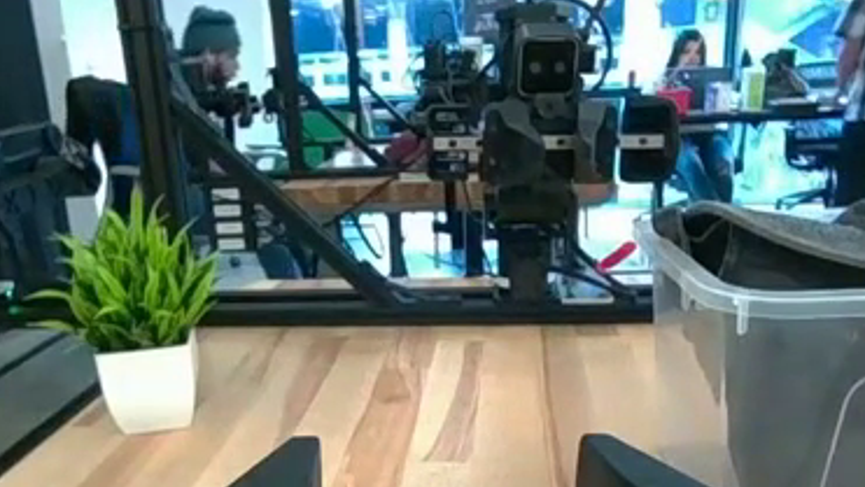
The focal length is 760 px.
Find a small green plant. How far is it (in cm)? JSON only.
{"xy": [141, 294], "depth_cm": 53.6}
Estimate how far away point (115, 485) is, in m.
0.50
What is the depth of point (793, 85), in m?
4.53
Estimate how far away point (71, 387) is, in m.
0.66
